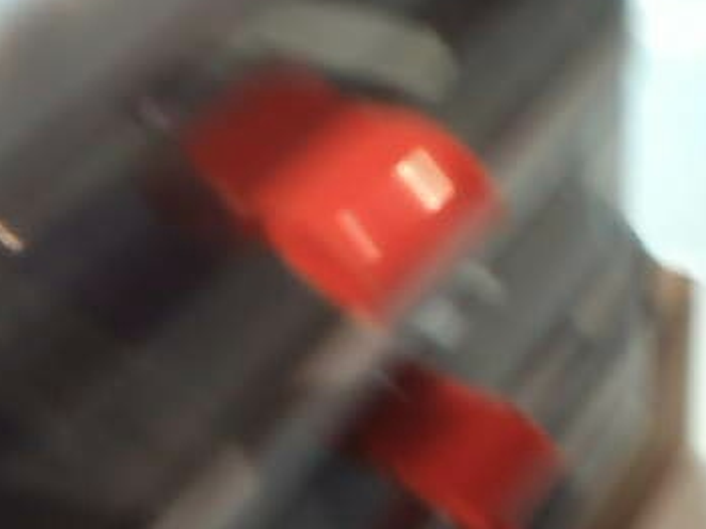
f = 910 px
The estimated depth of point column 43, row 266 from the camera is 8.2cm.
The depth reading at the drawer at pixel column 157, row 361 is 9.4cm.
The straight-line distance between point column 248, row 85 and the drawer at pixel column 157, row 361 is 2.9cm.
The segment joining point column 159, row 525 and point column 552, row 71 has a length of 7.2cm.
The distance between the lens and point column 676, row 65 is 40.2cm.
